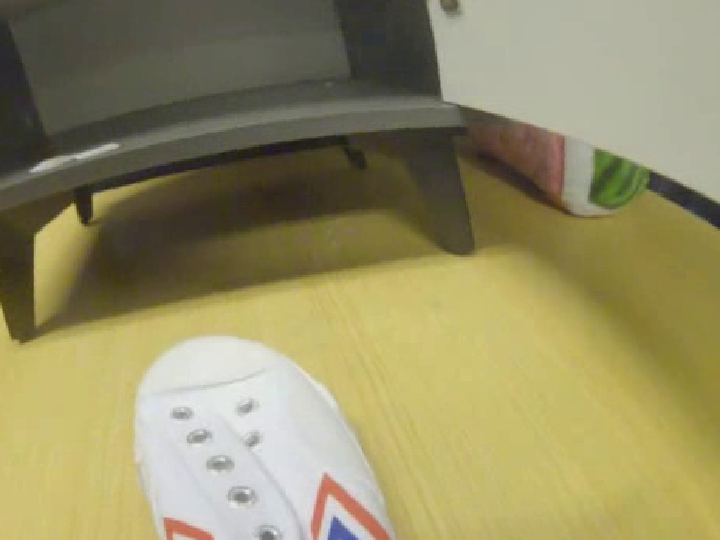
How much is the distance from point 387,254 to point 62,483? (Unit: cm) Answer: I get 26.2 centimeters.
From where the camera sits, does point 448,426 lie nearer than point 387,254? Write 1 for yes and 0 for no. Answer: 1
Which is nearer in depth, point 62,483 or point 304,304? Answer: Point 62,483, by the look of it.
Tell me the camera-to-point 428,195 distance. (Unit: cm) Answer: Looks like 34.9 centimeters.
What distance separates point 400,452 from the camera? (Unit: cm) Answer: 19.6 centimeters or so.
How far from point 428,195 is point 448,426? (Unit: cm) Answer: Close to 19.5 centimeters.
